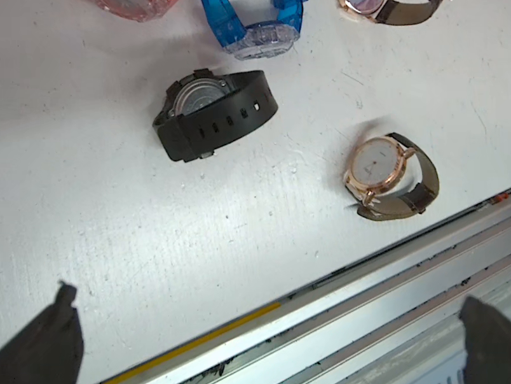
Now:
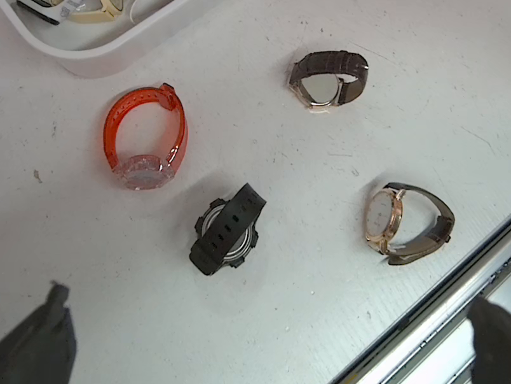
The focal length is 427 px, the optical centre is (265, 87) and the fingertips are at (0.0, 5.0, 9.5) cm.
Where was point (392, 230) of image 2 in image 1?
[386, 186]
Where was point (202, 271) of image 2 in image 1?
[168, 153]
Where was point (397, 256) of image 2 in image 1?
[370, 209]
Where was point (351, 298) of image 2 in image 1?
[306, 232]
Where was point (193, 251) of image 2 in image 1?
[164, 124]
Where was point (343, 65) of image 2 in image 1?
out of view
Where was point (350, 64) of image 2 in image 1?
out of view
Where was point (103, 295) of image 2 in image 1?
[19, 124]
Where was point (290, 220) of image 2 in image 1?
[275, 127]
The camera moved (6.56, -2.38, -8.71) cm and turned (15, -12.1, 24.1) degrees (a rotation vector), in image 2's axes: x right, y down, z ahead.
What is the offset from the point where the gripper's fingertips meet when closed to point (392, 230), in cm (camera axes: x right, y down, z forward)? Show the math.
Match in image 1: (386, 186)
Lens distortion: small
With the camera's turn undone = (386, 186) rotated by (-15, 12.1, -24.1) degrees = (569, 235)
Parallax in x = 569 - 392 = 177 px
Pixels from centre = 569 - 265 = 304 px
Depth = (focal length * move right - pixels from centre * move ahead) / parallax = (427 * 6.56 - 304 * (-8.71)) / 177 = (2801.12 - (-2647.84)) / 177 = 5448.96 / 177 = 30.8 cm
Right of the camera ≈ 9.2 cm
Down from the camera ≈ 9.7 cm
Offset = (right, down, depth) - fingertips = (9.2, 9.7, 30.8) - (0.0, 5.0, 9.5) = (9.2, 4.7, 21.3) cm
Between the fingers? no
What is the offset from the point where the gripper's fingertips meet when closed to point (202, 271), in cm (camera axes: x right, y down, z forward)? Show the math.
Match in image 1: (168, 153)
Lens distortion: small
With the camera's turn undone = (168, 153) rotated by (-15, 12.1, -24.1) degrees = (315, 288)
Parallax in x = 315 - 202 = 113 px
Pixels from centre = 315 - 265 = 50 px
Depth = (focal length * move right - pixels from centre * move ahead) / parallax = (427 * 6.56 - 50 * (-8.71)) / 113 = (2801.12 - (-435.5)) / 113 = 3236.62 / 113 = 28.6 cm
Right of the camera ≈ -4.3 cm
Down from the camera ≈ 11.6 cm
Offset = (right, down, depth) - fingertips = (-4.3, 11.6, 28.6) - (0.0, 5.0, 9.5) = (-4.3, 6.6, 19.1) cm
Between the fingers? no
